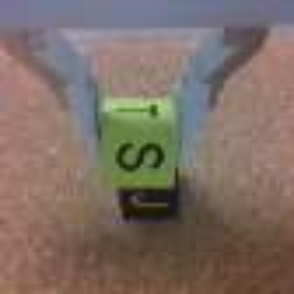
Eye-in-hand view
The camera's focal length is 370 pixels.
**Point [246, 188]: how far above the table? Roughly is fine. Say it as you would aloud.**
zero centimetres

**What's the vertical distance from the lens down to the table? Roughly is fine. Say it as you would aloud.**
twenty centimetres

